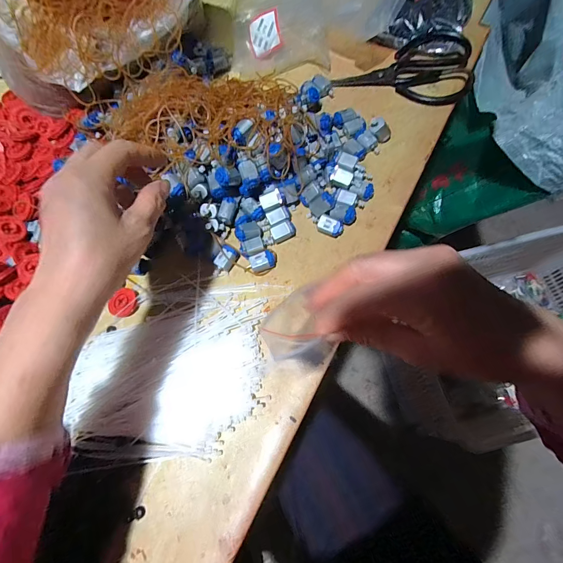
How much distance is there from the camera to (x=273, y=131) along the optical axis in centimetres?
35.4

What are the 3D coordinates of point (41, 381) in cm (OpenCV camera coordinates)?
(-13.8, 5.8, 19.1)

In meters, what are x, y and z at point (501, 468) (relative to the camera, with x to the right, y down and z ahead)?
(0.552, 0.470, 0.833)

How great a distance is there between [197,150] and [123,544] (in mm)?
383

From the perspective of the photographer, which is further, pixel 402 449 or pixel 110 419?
pixel 402 449

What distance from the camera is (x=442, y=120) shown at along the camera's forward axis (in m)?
0.422

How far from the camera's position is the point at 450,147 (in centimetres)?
58.3

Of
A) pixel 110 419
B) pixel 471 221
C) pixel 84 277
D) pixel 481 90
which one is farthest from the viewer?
pixel 471 221

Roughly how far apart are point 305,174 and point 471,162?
1.155ft

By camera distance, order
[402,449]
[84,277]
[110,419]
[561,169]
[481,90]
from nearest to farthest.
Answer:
[84,277] < [110,419] < [561,169] < [481,90] < [402,449]

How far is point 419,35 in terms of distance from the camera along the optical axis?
1.459 ft

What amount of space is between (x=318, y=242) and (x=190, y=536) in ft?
1.006

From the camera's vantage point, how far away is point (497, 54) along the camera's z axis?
0.553m

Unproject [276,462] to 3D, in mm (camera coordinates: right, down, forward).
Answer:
(-5, 167, 306)

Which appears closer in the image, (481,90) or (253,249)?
(253,249)

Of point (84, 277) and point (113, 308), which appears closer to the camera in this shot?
point (84, 277)

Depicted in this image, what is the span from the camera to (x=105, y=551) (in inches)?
11.35

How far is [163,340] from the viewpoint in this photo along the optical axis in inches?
13.59

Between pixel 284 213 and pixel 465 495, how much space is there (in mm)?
941

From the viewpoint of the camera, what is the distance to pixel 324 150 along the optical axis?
0.385m

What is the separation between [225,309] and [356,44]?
420 millimetres

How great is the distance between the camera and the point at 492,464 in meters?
0.844

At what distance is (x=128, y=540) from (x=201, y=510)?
67mm
